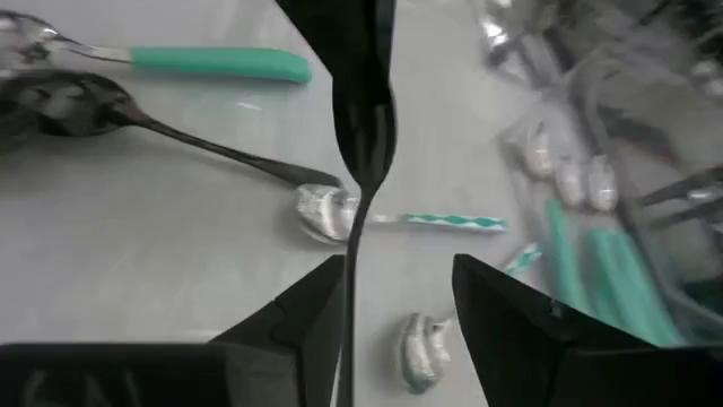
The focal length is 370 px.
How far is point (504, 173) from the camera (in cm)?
32.8
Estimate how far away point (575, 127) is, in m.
0.432
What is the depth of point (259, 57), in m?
0.231
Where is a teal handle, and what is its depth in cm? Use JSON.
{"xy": [254, 62], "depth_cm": 22.8}
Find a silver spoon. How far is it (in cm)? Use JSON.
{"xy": [328, 205], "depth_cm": 20.4}
